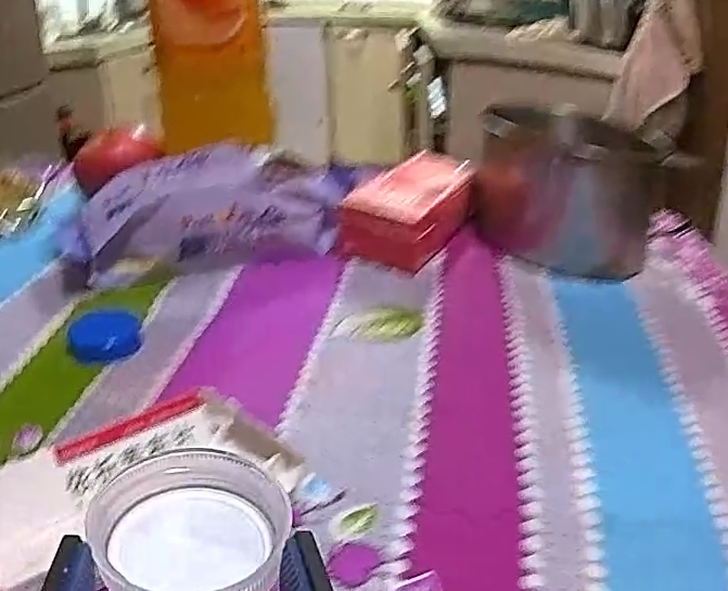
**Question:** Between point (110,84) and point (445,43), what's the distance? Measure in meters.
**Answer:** The straight-line distance between point (110,84) and point (445,43) is 0.818 m.

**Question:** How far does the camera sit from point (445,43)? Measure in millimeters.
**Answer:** The camera is separated from point (445,43) by 1441 mm.

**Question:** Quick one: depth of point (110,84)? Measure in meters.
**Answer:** Point (110,84) is at a depth of 1.535 m.

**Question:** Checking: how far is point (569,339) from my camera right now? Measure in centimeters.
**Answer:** The range from the camera to point (569,339) is 36.2 cm.

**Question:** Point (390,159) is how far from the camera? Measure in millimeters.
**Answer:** The depth of point (390,159) is 2985 mm.

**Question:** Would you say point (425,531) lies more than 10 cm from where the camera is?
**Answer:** yes

